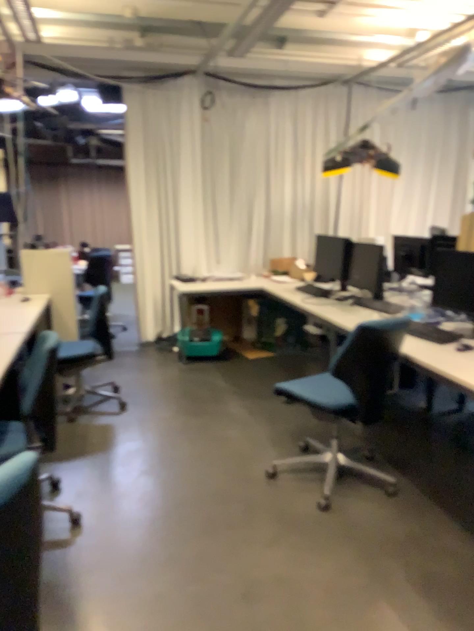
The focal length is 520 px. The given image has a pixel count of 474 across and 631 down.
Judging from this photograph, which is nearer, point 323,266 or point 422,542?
point 422,542

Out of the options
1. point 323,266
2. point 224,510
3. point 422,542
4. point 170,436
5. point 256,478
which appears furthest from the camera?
point 323,266

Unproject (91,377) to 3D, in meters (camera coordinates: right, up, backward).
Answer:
(-1.23, -0.53, -4.38)

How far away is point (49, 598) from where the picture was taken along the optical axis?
1.98 m

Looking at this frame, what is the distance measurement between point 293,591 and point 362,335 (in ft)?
3.62

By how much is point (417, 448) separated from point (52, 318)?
10.6 ft

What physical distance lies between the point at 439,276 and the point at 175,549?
7.23 ft

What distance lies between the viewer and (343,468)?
2.81 meters

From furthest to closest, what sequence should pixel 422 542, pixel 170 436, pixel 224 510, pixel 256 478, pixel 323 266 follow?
pixel 323 266 → pixel 170 436 → pixel 256 478 → pixel 224 510 → pixel 422 542

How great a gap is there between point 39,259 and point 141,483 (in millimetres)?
2601

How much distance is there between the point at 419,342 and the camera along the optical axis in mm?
2727

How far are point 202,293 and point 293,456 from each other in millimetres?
2216

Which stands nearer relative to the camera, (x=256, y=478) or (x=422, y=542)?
(x=422, y=542)

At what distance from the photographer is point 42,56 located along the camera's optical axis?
179 inches

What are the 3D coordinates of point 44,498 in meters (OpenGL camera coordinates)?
(-0.98, -0.93, -2.63)

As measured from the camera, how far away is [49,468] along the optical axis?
2938 millimetres

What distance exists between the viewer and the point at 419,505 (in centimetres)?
261

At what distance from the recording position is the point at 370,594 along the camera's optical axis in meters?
2.01

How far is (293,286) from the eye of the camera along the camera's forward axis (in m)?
4.75

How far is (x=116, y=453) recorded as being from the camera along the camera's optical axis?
3.15m

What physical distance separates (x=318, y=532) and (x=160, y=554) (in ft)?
2.35

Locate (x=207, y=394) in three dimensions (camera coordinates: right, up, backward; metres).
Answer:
(-0.24, -0.65, -4.18)
